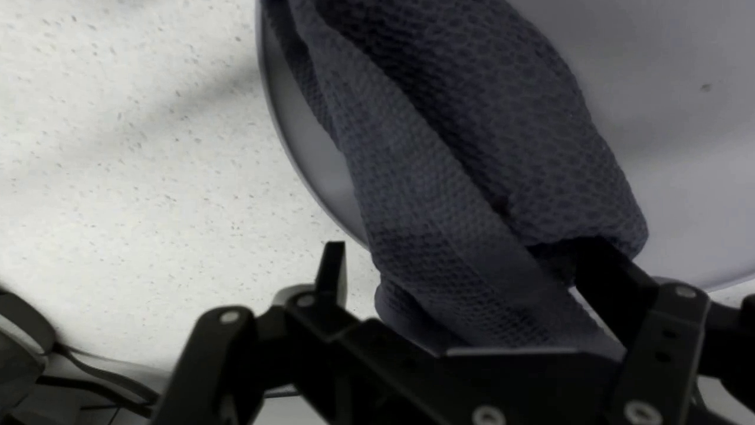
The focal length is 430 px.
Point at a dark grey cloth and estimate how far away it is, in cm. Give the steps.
Position in the image: (436, 81)
Edges: (360, 207), (591, 120)
Size in the image = √((591 - 360)² + (207 - 120)²) = 247 px
Real size ≈ 8.6 cm
Distance = focal length · real size / size in the image = 430 · 8.6 / 247 = 15.0 cm
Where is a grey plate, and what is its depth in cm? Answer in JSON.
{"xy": [659, 55], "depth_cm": 16.2}
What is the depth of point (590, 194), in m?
0.139
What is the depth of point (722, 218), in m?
0.200
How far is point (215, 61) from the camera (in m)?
0.197
